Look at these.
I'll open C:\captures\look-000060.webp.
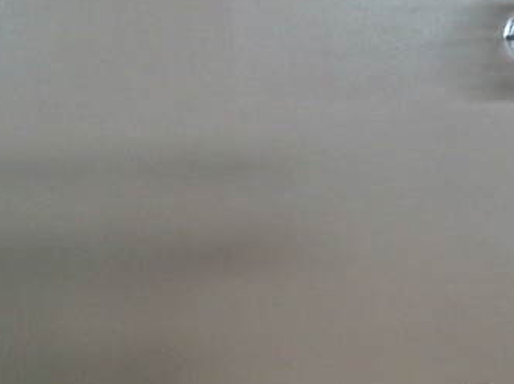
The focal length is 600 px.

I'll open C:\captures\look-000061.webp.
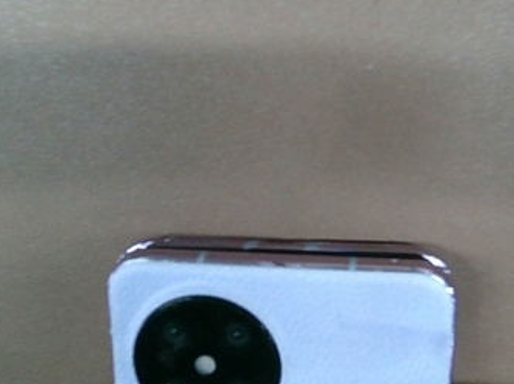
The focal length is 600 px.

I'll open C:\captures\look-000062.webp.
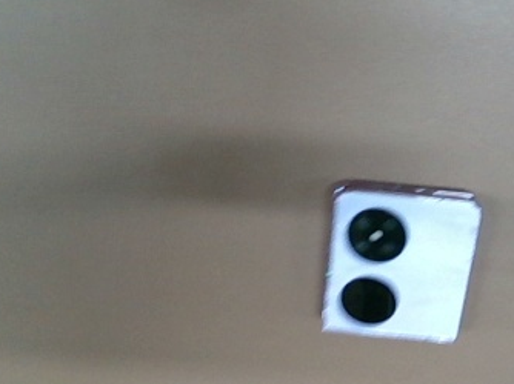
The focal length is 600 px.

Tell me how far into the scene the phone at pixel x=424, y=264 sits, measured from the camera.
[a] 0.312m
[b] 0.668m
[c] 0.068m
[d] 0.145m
a
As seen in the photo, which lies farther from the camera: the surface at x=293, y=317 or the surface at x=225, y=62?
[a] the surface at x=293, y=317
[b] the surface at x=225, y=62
a
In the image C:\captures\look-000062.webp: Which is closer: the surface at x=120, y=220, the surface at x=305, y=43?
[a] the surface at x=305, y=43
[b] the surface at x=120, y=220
a
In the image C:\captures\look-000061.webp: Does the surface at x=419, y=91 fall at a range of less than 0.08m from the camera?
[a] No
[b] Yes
a
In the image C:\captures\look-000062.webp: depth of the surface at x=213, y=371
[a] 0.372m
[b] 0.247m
a
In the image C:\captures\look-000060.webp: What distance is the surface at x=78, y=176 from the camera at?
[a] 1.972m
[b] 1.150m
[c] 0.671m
c
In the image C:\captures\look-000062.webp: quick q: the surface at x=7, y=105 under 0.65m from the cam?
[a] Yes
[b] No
a
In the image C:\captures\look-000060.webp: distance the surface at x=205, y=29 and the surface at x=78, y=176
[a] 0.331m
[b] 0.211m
b
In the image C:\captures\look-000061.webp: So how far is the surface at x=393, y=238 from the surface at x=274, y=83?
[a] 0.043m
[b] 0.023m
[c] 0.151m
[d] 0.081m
a
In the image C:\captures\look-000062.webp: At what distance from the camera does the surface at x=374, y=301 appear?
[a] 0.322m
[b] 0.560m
a
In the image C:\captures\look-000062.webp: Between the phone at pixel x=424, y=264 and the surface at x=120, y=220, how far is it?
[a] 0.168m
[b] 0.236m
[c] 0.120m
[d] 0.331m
a
